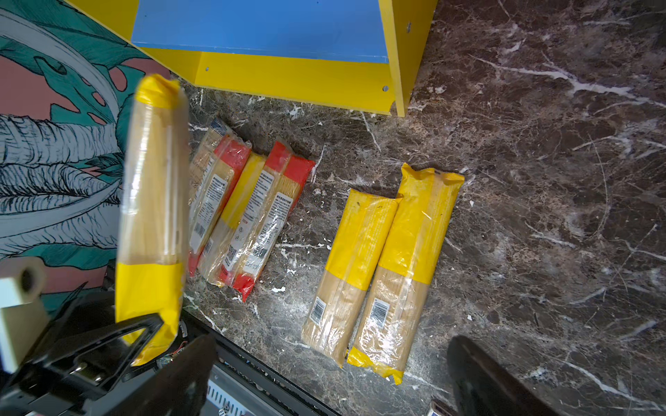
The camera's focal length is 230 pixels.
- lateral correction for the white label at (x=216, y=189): Left.
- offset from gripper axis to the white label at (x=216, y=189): Left 0.230 m, down 0.080 m.
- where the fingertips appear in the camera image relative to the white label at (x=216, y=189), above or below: Below.
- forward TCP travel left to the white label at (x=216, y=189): 0.371 m.
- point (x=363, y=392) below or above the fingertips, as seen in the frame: Below.
